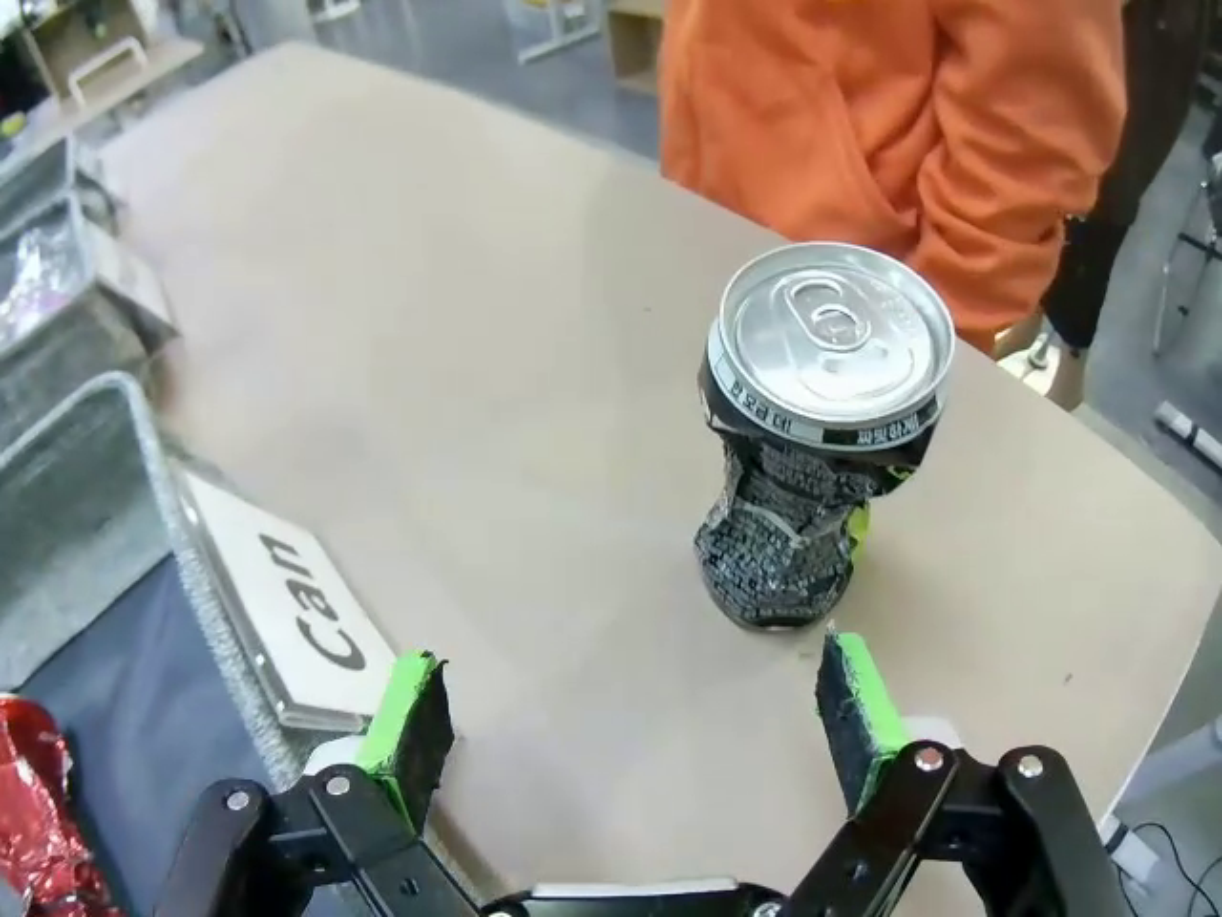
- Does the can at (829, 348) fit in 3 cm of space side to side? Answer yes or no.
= no
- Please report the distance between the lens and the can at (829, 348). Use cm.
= 15.0
